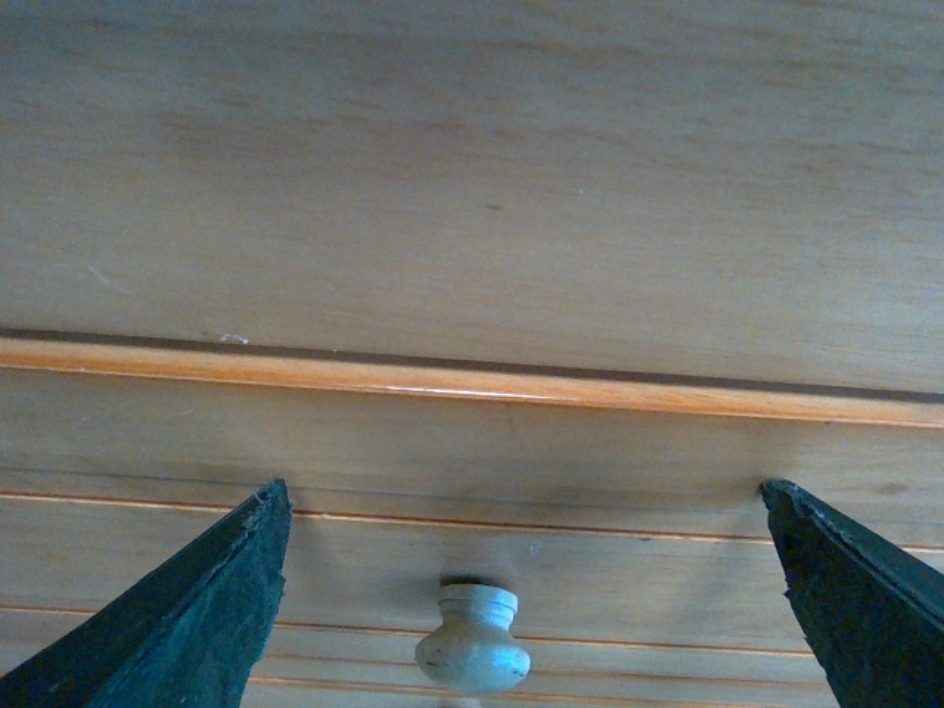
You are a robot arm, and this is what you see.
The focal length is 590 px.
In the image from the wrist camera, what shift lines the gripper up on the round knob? 0.9 centimetres to the left / 4.6 centimetres down.
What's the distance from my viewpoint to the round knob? 12.4 centimetres.
